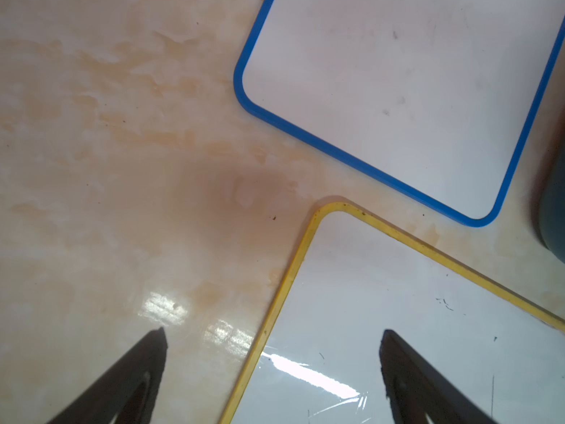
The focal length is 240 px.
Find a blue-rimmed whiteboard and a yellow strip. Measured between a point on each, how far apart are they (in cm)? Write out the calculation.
Blue-rimmed whiteboard: pixel (404, 78), depth ≈ 17.0 cm
Yellow strip: pixel (423, 248), depth ≈ 17.4 cm
Difference across the image ≈ 11.3 cm
Depth difference = 17.4 - 17.0 = 0.4 cm
Total distance = √(difference across the image² + depth difference²) = √(11.3² + 0.4²) = 11.3 cm
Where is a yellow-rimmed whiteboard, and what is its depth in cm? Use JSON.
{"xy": [368, 281], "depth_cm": 16.9}
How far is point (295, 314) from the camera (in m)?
0.16
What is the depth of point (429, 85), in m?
0.17
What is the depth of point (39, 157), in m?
0.14
